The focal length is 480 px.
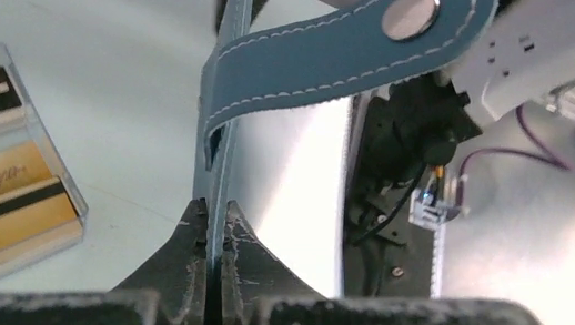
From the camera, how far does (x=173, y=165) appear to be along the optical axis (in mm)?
488

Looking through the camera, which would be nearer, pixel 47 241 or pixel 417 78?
pixel 47 241

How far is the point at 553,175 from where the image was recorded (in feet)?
2.306

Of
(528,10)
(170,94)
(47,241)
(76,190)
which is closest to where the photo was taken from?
(47,241)

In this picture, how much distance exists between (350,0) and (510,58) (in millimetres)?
378

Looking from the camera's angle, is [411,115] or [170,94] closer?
[411,115]

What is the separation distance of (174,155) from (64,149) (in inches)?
4.38

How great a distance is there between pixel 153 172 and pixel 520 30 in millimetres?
359

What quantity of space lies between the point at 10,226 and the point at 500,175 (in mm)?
583

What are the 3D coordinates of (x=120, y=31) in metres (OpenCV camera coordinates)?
(-0.203, -0.159, 0.552)

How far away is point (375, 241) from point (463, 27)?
465mm

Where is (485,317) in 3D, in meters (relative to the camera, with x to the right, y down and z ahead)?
(0.014, 0.011, 0.036)

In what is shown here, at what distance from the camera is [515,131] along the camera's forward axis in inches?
28.57

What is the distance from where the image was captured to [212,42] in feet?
1.962

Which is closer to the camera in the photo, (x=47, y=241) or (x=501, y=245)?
(x=47, y=241)

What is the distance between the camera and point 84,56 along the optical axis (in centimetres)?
51.4

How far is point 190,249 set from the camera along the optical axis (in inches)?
3.95

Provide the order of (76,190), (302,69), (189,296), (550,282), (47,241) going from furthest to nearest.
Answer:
(550,282) → (76,190) → (47,241) → (302,69) → (189,296)

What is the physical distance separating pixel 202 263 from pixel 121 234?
1.201 ft

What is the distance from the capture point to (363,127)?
596 millimetres

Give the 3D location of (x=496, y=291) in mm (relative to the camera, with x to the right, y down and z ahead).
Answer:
(226, 141, 563)

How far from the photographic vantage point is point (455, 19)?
83 mm

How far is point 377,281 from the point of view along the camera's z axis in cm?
50.8
